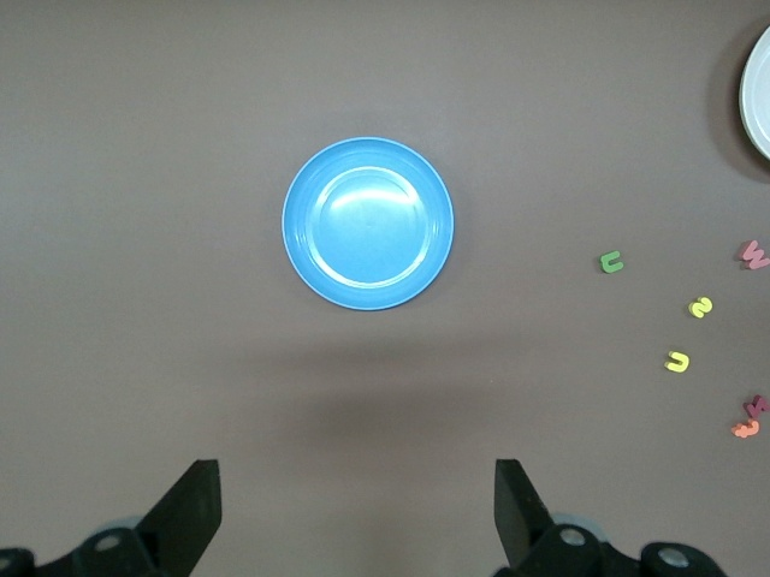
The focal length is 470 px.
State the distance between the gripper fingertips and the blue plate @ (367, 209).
42.2 cm
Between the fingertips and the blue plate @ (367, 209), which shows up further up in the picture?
the blue plate @ (367, 209)
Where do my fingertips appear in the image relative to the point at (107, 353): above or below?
below
